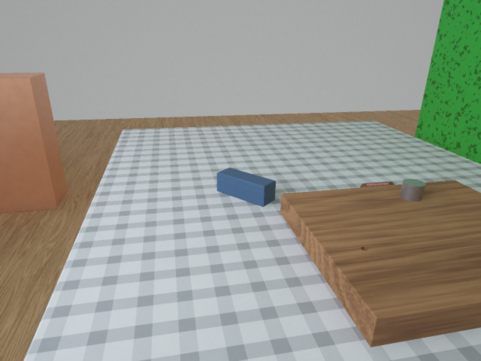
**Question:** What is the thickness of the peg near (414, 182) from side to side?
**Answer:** about 21 mm

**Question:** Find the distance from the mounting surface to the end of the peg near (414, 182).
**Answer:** about 17 mm

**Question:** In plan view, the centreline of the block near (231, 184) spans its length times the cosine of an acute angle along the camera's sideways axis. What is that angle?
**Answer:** about 38°

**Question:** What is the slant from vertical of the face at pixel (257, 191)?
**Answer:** about 0°

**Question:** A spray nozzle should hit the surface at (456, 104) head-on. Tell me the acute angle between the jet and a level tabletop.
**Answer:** about 0°

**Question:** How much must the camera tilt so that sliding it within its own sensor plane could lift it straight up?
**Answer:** about 23°

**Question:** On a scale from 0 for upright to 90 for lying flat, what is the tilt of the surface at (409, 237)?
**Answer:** about 90°

